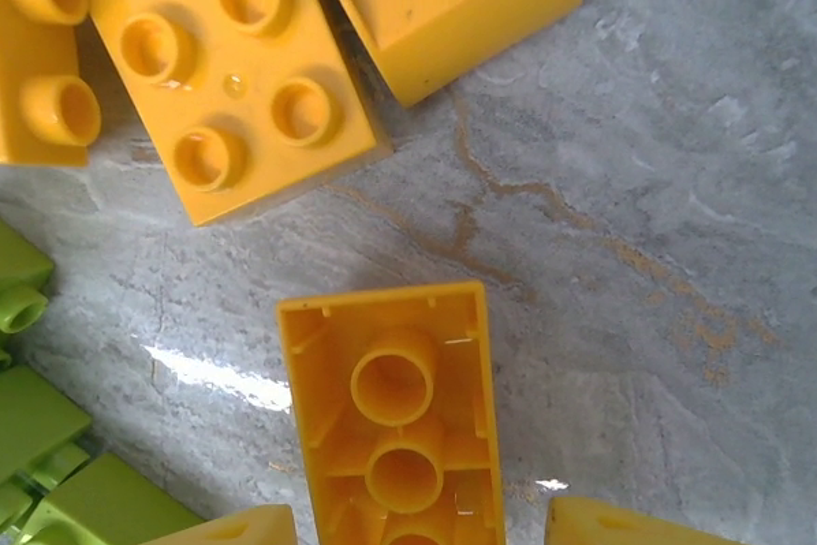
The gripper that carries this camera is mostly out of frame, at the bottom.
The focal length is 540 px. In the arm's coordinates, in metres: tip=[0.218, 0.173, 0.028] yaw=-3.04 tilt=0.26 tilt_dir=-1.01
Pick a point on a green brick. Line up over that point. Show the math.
Green brick: at (107, 510)
Where the gripper would land: (420, 524)
Offset right in the image: about -0.063 m
Offset up in the image: about -0.003 m
Image right, in the arm's axes = (cos(yaw), sin(yaw)) = (cos(-3.04), sin(-3.04)) = (-0.995, -0.101)
Image up, in the arm's axes = (-sin(yaw), cos(yaw)) = (0.101, -0.995)
Move = offset right * image right + offset up * image up = -0.063 * (-0.995, -0.101) + (-0.003) * (0.101, -0.995) = (0.062, 0.009) m
Goal = tip + move = (0.218, 0.173) + (0.062, 0.009) = (0.280, 0.182) m
Length of the move = sqrt(0.062^2 + 0.009^2) = 0.063 m
Lined up before moving (within 0.02 m)? 0.063 >= 0.02, so no
